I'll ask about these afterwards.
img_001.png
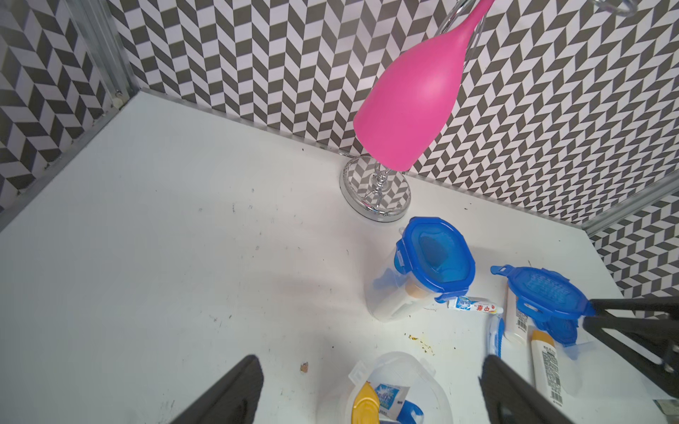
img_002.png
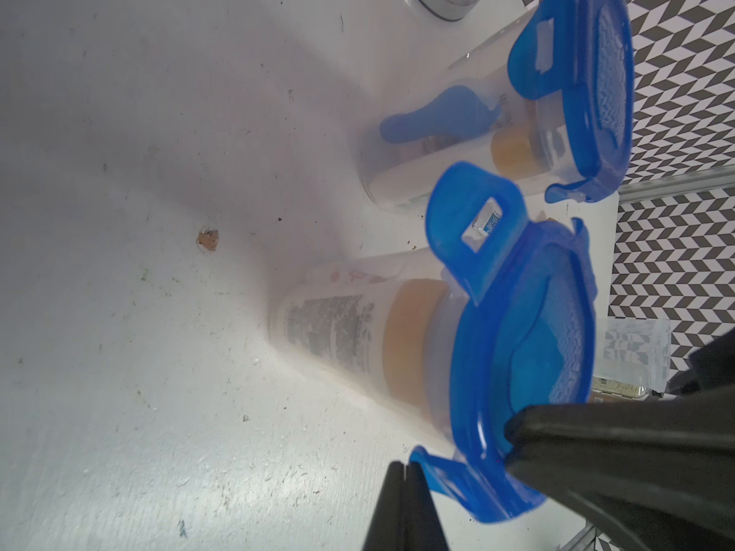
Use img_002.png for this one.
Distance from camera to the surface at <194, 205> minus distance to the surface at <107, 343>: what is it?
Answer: Depth difference is 23 mm.
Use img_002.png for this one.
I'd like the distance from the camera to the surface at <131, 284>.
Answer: It's 150 mm away.
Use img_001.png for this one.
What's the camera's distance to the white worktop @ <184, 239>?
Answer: 310 mm or so.
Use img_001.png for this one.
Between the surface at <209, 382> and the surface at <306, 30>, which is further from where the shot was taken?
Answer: It's the surface at <306, 30>.
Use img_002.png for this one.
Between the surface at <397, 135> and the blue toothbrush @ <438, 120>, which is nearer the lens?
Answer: The nearer one is the blue toothbrush @ <438, 120>.
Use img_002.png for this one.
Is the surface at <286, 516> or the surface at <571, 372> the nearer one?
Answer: Closer: the surface at <571, 372>
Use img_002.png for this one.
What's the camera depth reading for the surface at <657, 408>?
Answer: Approximately 63 mm.
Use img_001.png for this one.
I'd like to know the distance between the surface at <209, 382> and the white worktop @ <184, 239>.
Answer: Best guess: 167 mm.
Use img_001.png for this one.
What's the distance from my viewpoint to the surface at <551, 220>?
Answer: Estimated at 716 mm.
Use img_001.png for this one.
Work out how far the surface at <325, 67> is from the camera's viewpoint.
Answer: That's 404 mm.
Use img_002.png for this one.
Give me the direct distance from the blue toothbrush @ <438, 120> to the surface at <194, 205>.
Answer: Straight line: 138 mm.
